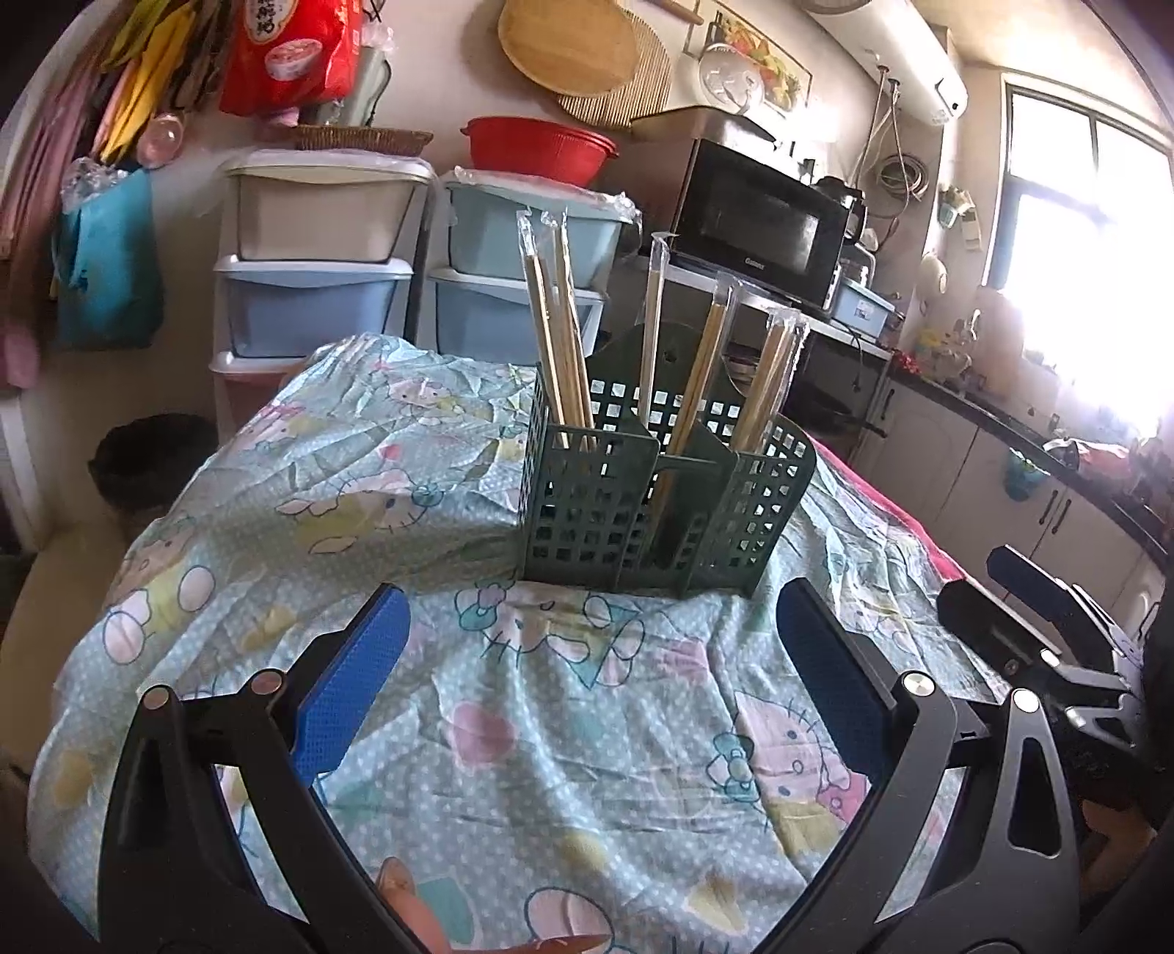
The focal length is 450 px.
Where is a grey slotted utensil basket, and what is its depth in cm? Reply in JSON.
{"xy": [585, 492], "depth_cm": 24.8}
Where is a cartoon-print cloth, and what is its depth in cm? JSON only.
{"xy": [629, 770], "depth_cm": 17.0}
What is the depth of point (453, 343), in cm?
75.0
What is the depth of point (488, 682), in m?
0.20
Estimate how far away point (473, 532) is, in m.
0.30
